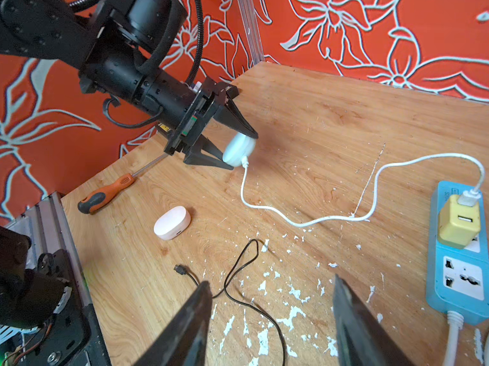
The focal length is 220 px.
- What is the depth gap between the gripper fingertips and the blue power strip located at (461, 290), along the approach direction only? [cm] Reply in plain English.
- Moving straight along its axis, the tool tip reaches the level of the blue power strip located at (461, 290) after 9.0 cm.
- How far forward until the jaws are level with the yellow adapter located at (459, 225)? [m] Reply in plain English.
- The approach-axis offset between the TCP and the yellow adapter located at (459, 225) is 0.118 m.
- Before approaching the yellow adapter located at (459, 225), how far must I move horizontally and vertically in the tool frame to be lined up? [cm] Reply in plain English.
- To line the gripper up with the yellow adapter located at (459, 225) in its own frame, it should move 19.5 cm right and 6.4 cm down.
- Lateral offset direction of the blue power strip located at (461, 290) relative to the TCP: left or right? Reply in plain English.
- Relative to my fingers, the blue power strip located at (461, 290) is on my right.
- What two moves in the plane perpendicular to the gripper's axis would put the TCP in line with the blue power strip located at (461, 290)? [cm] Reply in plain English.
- To center the blue power strip located at (461, 290) on the tool axis, the gripper moves 19.9 cm right and 12.2 cm down.
